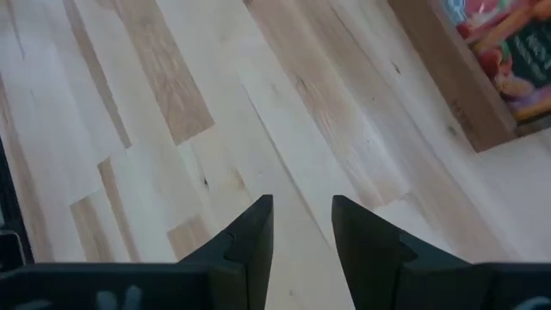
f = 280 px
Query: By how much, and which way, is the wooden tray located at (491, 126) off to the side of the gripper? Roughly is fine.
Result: 0.16 m right to line up with the wooden tray located at (491, 126).
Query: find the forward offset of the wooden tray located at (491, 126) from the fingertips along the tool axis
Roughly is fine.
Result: Something like 0.12 m.
